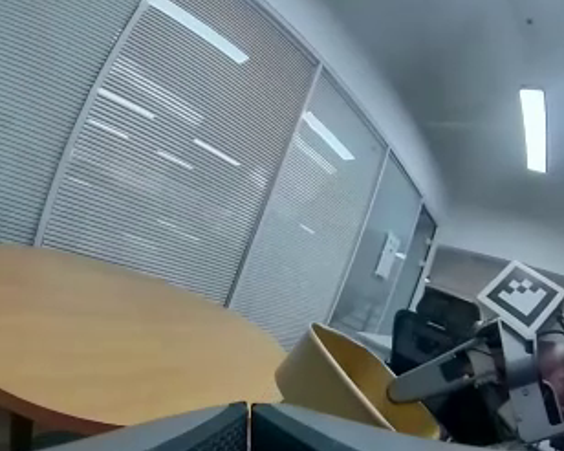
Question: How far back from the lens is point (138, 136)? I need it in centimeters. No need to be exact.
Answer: Roughly 137 cm from the viewpoint.

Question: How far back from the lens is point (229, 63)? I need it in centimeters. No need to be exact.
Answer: Roughly 169 cm from the viewpoint.

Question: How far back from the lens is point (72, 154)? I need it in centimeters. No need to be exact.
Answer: Roughly 114 cm from the viewpoint.

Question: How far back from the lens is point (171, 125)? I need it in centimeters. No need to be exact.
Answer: Roughly 149 cm from the viewpoint.

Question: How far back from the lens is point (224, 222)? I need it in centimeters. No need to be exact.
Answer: Roughly 180 cm from the viewpoint.

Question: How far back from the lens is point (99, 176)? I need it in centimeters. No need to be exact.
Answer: Roughly 125 cm from the viewpoint.

